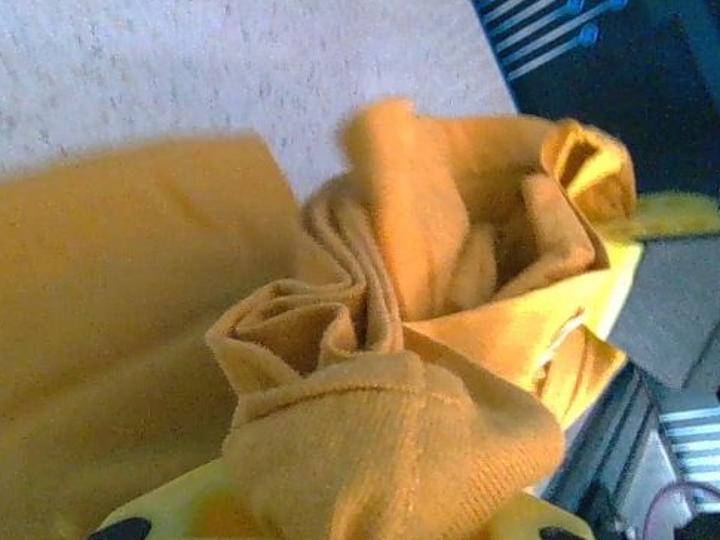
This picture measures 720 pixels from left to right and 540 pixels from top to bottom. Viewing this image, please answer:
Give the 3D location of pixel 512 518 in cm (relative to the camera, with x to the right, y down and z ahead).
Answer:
(1.7, 2.8, 6.6)

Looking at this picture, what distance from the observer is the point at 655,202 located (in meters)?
0.214

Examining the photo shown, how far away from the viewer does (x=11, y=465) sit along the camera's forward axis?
6.74 inches

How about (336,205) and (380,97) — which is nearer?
(336,205)

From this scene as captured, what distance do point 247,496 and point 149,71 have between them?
0.252 meters

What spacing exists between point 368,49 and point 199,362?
305 mm

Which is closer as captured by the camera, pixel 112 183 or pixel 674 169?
pixel 112 183

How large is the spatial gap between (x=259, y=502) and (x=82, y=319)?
169mm

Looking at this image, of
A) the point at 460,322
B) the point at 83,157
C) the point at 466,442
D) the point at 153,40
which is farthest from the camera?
the point at 153,40

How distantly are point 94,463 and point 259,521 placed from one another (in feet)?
0.472

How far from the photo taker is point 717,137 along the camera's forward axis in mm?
573

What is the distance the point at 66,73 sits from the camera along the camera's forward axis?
0.237 meters

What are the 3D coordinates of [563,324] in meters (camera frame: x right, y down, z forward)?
(0.050, 0.013, 0.144)

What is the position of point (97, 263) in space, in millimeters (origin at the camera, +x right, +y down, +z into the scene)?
(-102, -3, 219)

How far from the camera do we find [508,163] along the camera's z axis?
0.190 meters

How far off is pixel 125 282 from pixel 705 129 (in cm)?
57.8

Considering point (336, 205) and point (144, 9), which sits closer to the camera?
point (336, 205)

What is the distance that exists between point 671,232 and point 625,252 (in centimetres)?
1.9

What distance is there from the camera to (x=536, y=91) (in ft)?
2.157

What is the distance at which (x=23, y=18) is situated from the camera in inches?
9.01

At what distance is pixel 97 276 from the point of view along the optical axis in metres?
0.217

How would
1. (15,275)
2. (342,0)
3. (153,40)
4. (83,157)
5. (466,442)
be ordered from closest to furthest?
(466,442) < (15,275) < (83,157) < (153,40) < (342,0)

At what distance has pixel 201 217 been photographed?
10.28 inches
